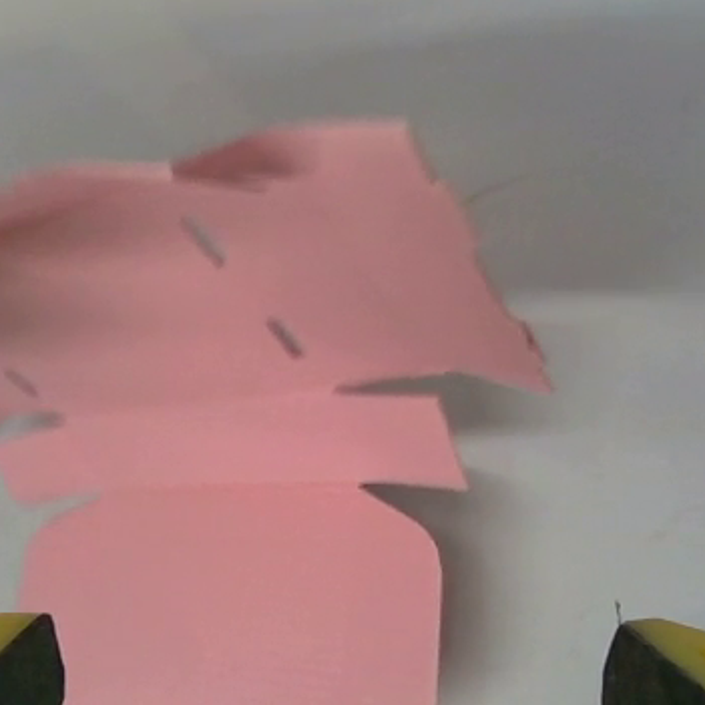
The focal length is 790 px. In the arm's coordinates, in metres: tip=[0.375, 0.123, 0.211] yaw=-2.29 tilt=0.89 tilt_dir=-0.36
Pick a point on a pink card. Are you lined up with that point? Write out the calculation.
Pink card: at (248, 631)
Spot straight below the gripper: (565, 655)
Error right in the image ≈ -0.123 m
Error up in the image ≈ 0.009 m
Image right, in the arm's axes = (cos(yaw), sin(yaw)) = (cos(-2.29), sin(-2.29)) = (-0.659, -0.752)
Image up, in the arm's axes = (-sin(yaw), cos(yaw)) = (0.752, -0.659)
Move = error right · image right + error up · image up = -0.123 · (-0.659, -0.752) + 0.009 · (0.752, -0.659) = (0.088, 0.087) m
Target = tip + move = (0.375, 0.123) + (0.088, 0.087) = (0.463, 0.210) m
Distance to move = √(0.088² + 0.087²) = 0.124 m
Lined up (within 0.02 m)? 0.124 ≥ 0.02, so no
